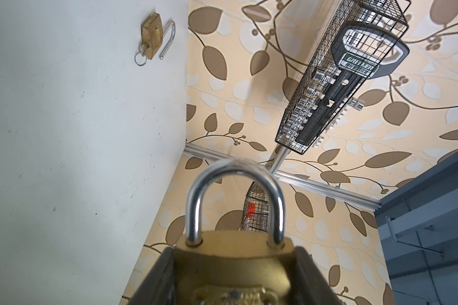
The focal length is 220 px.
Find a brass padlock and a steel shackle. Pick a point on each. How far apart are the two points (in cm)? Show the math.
Brass padlock: at (234, 265), depth ~ 7.7 cm
Steel shackle: at (227, 166), depth ~ 7.9 cm
Gap across the image ~ 3.3 cm
Depth gap = 7.9 - 7.7 = 0.2 cm
Total distance = sqrt(gap across the image**2 + depth gap**2) = sqrt(3.3**2 + 0.2**2) = 3.3 cm
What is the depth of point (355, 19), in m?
0.388
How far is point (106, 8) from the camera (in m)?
0.259
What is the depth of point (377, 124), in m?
0.718
